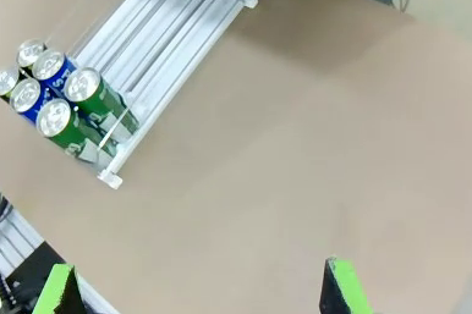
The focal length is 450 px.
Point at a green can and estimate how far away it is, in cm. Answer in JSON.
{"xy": [59, 121], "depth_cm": 53.6}
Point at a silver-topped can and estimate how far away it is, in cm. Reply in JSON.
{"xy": [29, 95], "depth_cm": 56.8}
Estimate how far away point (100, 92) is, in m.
0.551
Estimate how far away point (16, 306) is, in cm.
72.9
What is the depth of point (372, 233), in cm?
51.5
